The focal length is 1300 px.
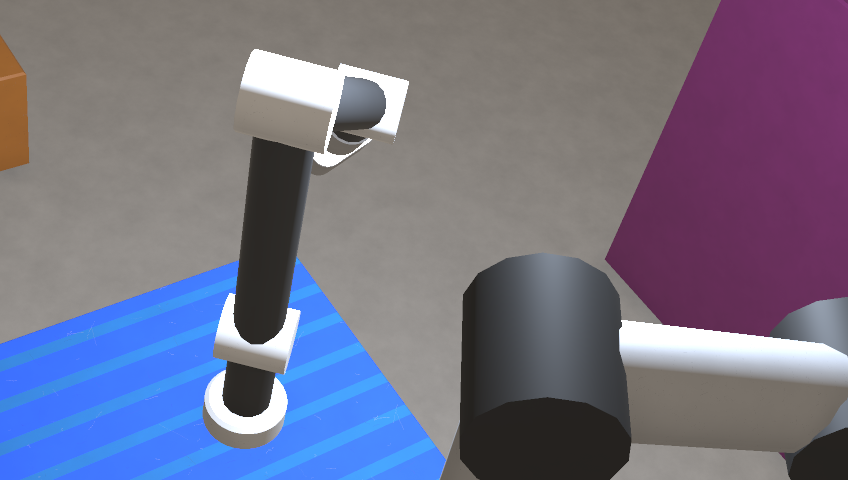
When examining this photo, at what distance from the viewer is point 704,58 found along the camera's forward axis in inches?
88.11

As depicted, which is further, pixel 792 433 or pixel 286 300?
pixel 286 300

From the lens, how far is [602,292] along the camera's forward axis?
805 mm

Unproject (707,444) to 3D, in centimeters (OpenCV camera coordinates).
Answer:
(18.5, 13.4, 84.9)

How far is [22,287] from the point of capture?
2.31 meters

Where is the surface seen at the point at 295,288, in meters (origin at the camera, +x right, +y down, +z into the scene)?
(-0.146, 0.055, 1.475)

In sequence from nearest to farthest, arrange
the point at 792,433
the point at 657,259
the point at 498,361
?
the point at 498,361
the point at 792,433
the point at 657,259

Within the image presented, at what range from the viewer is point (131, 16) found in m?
2.87

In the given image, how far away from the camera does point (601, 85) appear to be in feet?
9.94

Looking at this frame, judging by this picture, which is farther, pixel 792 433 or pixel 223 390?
pixel 223 390

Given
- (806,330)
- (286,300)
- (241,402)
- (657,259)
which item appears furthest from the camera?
(657,259)

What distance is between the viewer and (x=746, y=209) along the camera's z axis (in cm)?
226.6

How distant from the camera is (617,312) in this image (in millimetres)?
816

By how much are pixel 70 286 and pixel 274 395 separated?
1115 millimetres

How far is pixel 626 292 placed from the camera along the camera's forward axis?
259.3 centimetres

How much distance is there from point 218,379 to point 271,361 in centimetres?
12.9

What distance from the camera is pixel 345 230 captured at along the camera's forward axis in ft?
8.39

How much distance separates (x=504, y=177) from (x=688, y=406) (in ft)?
6.40

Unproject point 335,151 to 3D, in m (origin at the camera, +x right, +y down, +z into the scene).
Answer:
(-0.095, -0.095, 1.387)

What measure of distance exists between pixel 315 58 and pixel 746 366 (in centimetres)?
215.5

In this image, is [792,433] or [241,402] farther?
[241,402]

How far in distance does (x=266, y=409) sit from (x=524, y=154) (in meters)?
1.59

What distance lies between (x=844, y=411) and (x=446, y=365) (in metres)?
1.53
